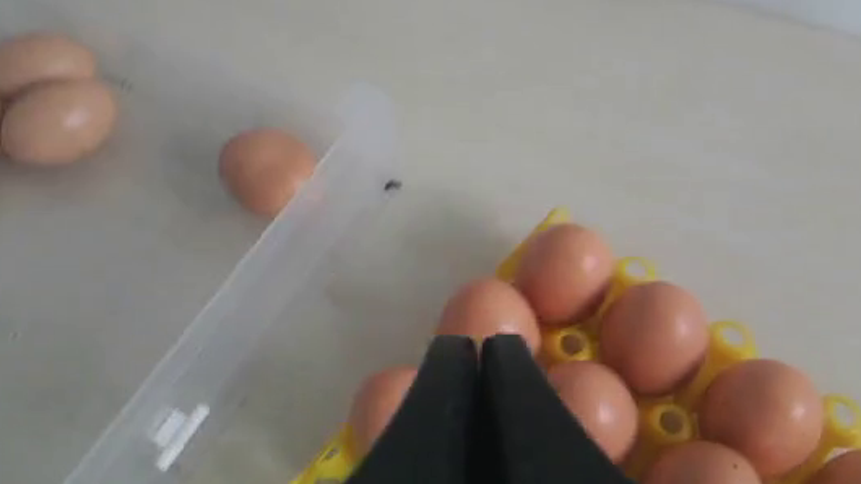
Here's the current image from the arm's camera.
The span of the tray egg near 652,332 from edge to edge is four centimetres.
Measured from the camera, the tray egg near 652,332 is thirty-one centimetres away.
